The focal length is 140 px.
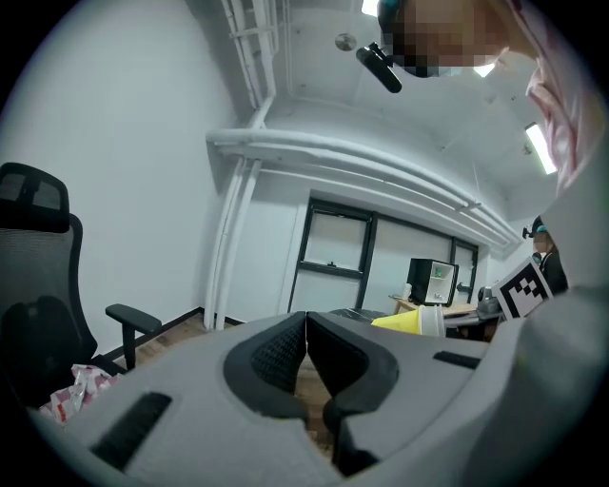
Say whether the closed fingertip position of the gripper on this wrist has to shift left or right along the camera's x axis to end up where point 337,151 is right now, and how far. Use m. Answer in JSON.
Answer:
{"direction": "right", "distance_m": 0.295}

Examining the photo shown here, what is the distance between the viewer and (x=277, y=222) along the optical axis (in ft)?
5.24

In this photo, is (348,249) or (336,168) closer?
(336,168)

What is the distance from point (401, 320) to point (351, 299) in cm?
189.5

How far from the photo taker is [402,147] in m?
1.56

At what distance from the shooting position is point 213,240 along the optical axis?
1590mm

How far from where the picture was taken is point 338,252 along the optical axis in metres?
1.92

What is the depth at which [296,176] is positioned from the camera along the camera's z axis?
162.8 centimetres

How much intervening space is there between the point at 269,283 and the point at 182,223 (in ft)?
3.61

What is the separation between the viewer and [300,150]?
127.0cm

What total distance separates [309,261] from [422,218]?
5.431ft

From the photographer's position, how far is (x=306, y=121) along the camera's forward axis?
154.1cm

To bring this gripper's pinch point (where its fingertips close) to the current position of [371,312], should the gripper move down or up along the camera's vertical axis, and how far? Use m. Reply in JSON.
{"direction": "down", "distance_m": 0.474}

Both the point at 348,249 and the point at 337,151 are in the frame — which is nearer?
the point at 337,151

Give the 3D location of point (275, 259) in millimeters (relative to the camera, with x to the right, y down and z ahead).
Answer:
(-309, 173, 1572)

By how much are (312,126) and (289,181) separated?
0.82 metres

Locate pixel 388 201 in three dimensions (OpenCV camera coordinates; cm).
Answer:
(105.8, -52.9, 160.5)

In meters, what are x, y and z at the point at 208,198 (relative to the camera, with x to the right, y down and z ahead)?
(-1.094, -0.526, 1.459)

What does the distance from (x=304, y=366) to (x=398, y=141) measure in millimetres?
2949

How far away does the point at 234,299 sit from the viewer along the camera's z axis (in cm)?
154.4

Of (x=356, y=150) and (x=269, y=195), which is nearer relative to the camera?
(x=356, y=150)

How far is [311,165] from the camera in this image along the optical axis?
1544mm

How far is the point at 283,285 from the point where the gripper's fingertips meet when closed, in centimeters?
152.4

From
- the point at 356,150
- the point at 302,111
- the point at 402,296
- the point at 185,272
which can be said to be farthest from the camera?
the point at 302,111

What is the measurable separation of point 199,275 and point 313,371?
5.362ft

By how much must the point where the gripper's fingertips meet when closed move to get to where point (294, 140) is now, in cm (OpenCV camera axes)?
(-8.6, -96.0, 99.5)

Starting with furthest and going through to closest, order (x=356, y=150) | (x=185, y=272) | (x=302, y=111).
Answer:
1. (x=302, y=111)
2. (x=185, y=272)
3. (x=356, y=150)
